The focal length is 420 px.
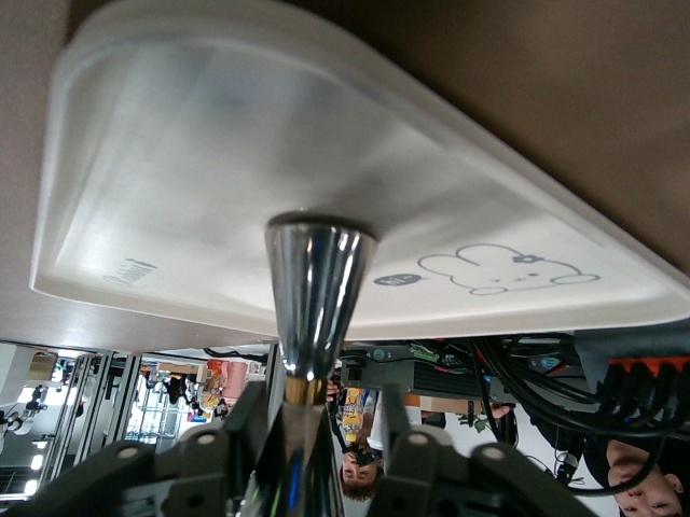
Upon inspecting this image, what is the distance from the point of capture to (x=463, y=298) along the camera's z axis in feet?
0.72

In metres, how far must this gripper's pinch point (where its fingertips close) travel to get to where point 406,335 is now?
0.14

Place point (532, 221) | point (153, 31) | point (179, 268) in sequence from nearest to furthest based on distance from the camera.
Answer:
point (153, 31) < point (532, 221) < point (179, 268)

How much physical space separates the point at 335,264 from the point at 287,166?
0.139 ft

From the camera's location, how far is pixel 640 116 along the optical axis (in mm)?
78

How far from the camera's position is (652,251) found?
14.0cm

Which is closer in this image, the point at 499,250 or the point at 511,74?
the point at 511,74

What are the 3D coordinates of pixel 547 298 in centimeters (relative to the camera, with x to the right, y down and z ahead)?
(9.7, 1.7, 20.2)

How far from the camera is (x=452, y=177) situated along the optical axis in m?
0.10

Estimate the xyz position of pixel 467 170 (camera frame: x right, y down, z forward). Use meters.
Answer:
(0.028, -0.021, 0.097)

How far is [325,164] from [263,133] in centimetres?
1.7

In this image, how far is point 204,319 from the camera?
347mm

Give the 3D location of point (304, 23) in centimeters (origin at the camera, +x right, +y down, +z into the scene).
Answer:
(-0.7, -3.6, 6.2)

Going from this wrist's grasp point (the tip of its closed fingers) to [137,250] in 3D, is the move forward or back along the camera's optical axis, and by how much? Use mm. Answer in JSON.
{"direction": "forward", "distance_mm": 22}

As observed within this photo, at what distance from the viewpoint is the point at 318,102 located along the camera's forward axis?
7.7cm

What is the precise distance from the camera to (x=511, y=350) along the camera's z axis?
1.132ft

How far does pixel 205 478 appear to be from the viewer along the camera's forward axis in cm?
9.3

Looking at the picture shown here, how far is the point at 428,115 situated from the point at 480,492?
8.8 cm

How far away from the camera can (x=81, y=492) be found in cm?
9.4

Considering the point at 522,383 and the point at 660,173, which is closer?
the point at 660,173

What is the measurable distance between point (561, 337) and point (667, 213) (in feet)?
0.79

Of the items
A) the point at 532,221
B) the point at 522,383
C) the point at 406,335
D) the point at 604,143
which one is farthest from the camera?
the point at 522,383

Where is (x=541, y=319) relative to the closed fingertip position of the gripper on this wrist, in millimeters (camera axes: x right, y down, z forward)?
(113, -32, 57)

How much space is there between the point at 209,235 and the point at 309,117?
88 millimetres

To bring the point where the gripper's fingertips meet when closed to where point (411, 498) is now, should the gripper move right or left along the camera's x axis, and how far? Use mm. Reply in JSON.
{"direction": "right", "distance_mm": 23}

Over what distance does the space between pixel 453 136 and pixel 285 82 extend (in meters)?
0.03

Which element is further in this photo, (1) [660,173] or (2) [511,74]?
(1) [660,173]
